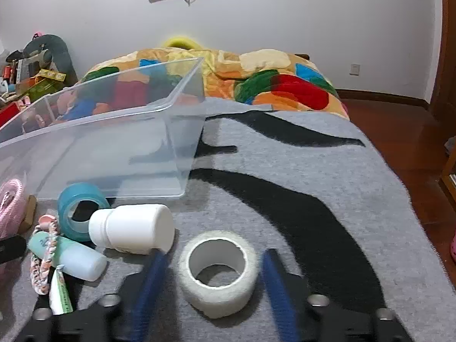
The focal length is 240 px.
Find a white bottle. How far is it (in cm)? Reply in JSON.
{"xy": [131, 228], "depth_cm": 12.2}
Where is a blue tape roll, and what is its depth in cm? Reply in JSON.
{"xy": [81, 208], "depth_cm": 18.1}
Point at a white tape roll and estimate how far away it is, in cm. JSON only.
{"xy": [218, 272], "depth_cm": 12.5}
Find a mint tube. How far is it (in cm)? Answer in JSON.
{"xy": [66, 254], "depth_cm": 12.7}
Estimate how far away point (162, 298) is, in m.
0.117
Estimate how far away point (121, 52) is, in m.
1.427
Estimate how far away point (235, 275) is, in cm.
12.2
